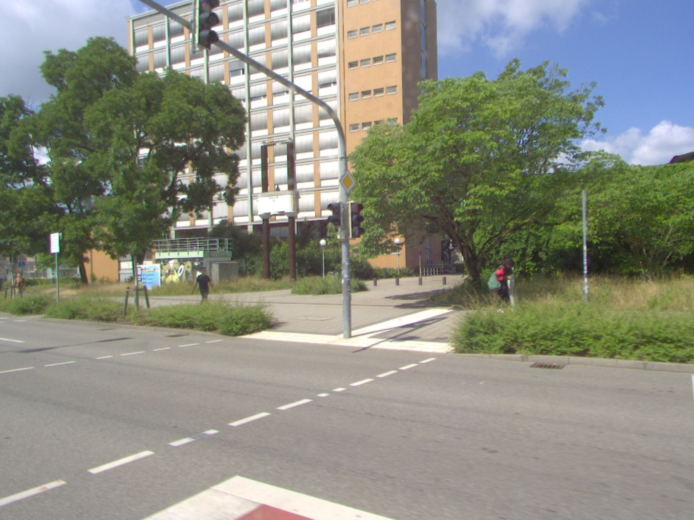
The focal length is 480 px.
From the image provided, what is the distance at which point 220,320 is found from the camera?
13175mm

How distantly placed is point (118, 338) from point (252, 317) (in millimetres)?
3456

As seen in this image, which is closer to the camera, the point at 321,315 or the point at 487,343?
the point at 487,343

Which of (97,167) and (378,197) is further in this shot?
(97,167)

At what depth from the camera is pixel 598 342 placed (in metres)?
7.83

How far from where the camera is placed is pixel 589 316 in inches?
345

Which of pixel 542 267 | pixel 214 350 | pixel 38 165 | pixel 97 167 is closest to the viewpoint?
pixel 214 350

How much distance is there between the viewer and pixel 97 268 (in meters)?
60.8

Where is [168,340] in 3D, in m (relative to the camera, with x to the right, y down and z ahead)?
(-4.50, 1.97, 12.52)

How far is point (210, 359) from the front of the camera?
30.8 ft

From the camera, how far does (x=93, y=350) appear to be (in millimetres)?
10892

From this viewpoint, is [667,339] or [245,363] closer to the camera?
[667,339]

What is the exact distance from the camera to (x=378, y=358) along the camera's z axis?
29.5 feet

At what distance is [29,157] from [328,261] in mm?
24940

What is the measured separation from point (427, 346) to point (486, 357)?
5.22 feet

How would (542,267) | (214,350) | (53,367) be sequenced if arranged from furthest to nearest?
1. (542,267)
2. (214,350)
3. (53,367)

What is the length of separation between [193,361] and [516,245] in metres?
20.1

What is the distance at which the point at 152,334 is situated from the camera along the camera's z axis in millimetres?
14097

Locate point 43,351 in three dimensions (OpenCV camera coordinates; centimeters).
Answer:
(-664, 194, 1103)

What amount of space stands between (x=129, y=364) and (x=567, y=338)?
7843 mm

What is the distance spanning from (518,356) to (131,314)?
12.9 meters

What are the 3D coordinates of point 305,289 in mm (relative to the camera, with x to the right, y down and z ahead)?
(-2203, 1542, 26298)

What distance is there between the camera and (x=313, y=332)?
41.8 feet
